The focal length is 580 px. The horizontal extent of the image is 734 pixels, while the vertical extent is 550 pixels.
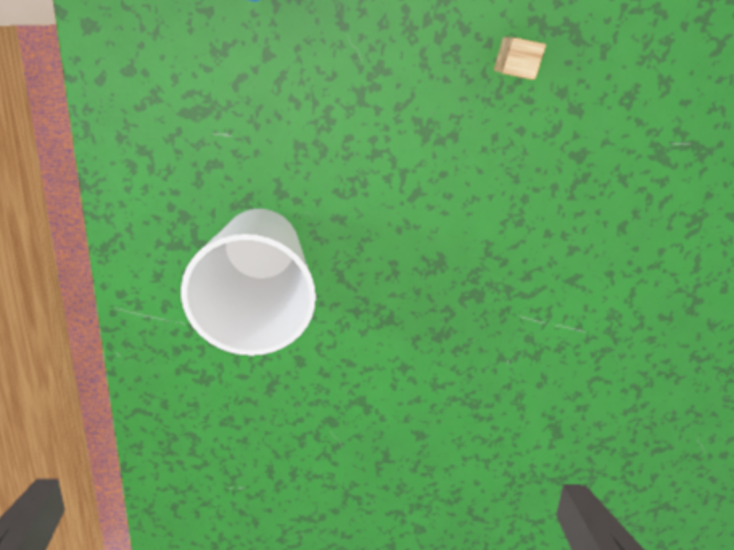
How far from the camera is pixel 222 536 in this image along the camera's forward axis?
0.594m

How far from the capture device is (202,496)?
22.45 inches

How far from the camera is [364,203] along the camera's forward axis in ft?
1.519

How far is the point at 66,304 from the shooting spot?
47.26 inches

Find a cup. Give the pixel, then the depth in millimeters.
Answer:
(250, 285), 464 millimeters

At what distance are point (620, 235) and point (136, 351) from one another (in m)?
0.419

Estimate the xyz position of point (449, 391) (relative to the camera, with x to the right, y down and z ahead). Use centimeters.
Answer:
(7.4, 10.7, 54.2)

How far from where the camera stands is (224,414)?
0.533 meters

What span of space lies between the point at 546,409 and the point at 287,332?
28.2 cm

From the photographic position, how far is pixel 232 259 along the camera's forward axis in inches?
18.43

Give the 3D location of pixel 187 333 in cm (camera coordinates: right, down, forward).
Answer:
(-15.7, 5.2, 49.6)

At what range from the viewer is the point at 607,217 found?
48.6 centimetres

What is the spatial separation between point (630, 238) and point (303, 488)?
374 millimetres

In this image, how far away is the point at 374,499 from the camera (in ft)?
1.928

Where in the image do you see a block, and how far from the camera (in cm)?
[519, 57], 40.8 cm
